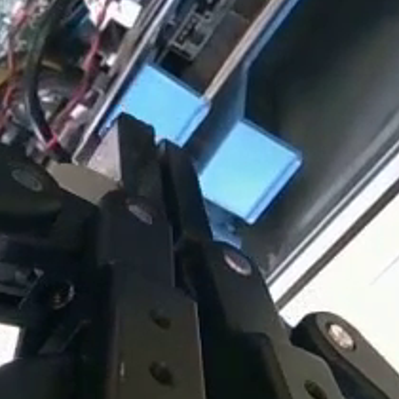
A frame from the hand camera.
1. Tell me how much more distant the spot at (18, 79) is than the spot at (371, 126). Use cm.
approx. 6.7 cm
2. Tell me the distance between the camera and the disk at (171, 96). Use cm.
approx. 20.0 cm
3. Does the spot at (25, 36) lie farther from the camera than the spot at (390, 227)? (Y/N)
N
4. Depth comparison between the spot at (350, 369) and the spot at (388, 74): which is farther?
the spot at (388, 74)
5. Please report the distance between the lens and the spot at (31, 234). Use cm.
approx. 10.9 cm
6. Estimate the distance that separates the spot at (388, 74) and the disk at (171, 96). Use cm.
approx. 7.1 cm
